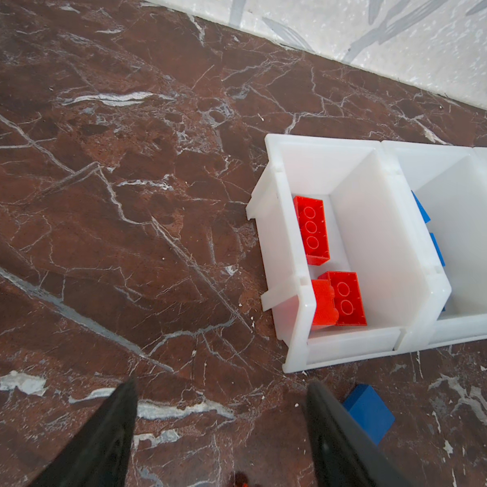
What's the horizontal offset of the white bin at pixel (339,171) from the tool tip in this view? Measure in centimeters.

12.8 cm to the right

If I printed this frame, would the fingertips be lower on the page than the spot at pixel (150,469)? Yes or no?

no

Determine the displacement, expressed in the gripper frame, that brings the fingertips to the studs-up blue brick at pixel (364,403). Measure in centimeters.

12.4 cm to the right, then 13.3 cm down, then 8.9 cm forward

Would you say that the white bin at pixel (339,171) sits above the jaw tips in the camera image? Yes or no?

yes

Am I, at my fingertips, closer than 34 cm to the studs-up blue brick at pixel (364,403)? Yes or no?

yes

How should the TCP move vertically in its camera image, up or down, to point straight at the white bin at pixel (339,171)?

up

